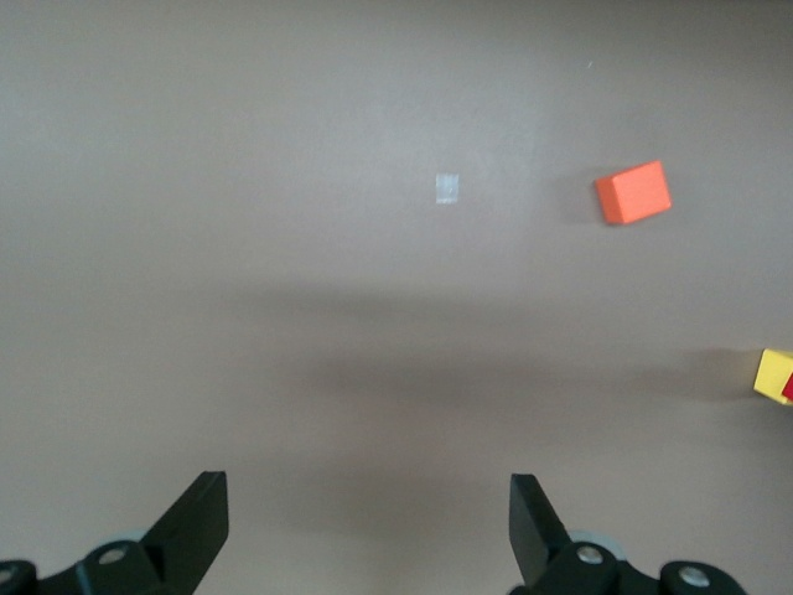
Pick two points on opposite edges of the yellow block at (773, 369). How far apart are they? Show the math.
True span ≈ 5.4 cm
Edges: (773, 351), (773, 399)
Apparent span = 399 − 351 = 48 px
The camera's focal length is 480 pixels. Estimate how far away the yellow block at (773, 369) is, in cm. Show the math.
Distance = focal length × true span / apparent span = 480 × 5.4 / 48 = 54.0 cm
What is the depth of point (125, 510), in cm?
61.6
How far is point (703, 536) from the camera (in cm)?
60.1
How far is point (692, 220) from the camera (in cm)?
52.8
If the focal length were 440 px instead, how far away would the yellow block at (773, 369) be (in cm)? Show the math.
Distance = focal length × true span / apparent span = 440 × 5.4 / 48 = 49.5 cm
